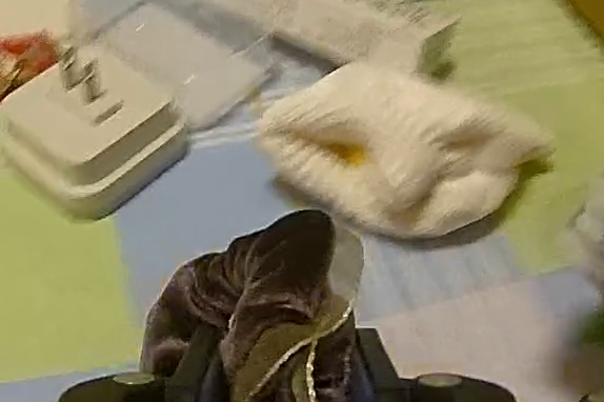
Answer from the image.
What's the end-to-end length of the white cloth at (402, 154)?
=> The overall length of the white cloth at (402, 154) works out to 9.7cm.
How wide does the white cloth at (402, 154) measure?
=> A grasp on the white cloth at (402, 154) requires a jaw opening of about 5.9cm.
